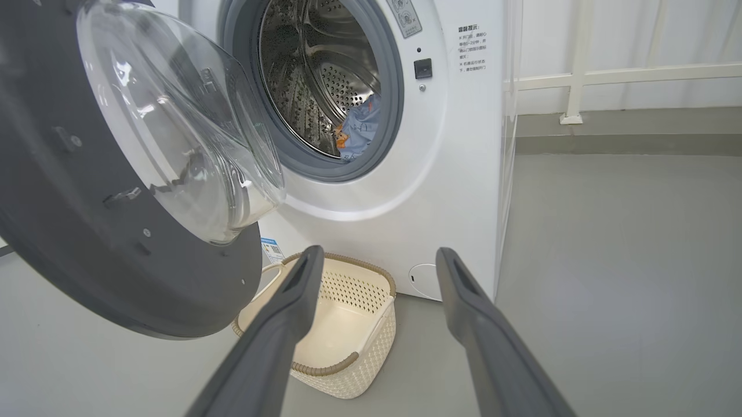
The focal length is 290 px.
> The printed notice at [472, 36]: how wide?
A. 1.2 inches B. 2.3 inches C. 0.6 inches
A
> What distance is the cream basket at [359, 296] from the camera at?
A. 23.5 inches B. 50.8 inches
A
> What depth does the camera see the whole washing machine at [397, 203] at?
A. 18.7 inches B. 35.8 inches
A
